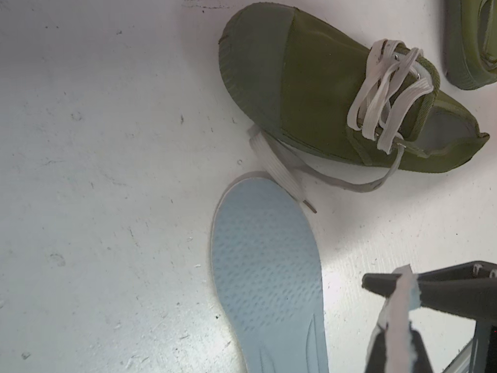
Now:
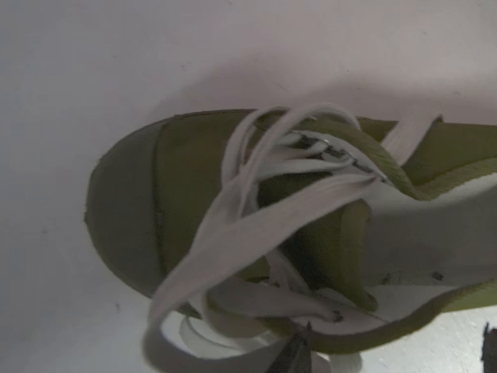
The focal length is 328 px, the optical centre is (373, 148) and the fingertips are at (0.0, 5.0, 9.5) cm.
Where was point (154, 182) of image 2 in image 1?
[291, 40]
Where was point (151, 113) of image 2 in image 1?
out of view
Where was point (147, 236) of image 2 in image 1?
[276, 73]
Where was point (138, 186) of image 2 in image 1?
[278, 38]
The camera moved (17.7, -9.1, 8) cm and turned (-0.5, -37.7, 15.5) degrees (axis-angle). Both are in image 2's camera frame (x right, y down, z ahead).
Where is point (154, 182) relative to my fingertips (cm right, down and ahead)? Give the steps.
Match in image 1: (291, 40)
Lens distortion: small
Without the rotation = (291, 40) rotated by (0.5, 37.7, -15.5) degrees = (485, 30)
Disparity in x = 485 − 154 = 331 px
Pixels from centre = 485 − 373 = 112 px
Depth = (focal length × move right − pixels from centre × move ahead) ÷ disparity = (328 × 17.7 − 112 × 8) ÷ 331 = (5805.6 − 896) ÷ 331 = 4909.6 ÷ 331 = 14.8 cm
Right of the camera = (x − centre x) × depth ÷ focal length = (154 − 373) × 14.8 ÷ 328 = -9.9 cm
Down from the camera = (y − centre y) × depth ÷ focal length = (182 − 148) × 14.8 ÷ 328 = 1.5 cm
Offset = (right, down, depth) − fingertips = (-9.9, 1.5, 14.8) − (0.0, 5.0, 9.5) = (-9.9, -3.5, 5.3) cm
Is that point where the fingertips would close? no
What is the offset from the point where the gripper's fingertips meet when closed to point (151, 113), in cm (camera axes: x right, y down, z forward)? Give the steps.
Match in image 1: out of view, so can't triangulate
Estimated depth ≈ 19.4 cm
Right of the camera ≈ -13.2 cm
Down from the camera ≈ -1.9 cm
Offset = (right, down, depth) − fingertips = (-13.2, -1.9, 19.4) − (0.0, 5.0, 9.5) = (-13.2, -6.9, 9.9) cm
Is that point where the fingertips would close? no
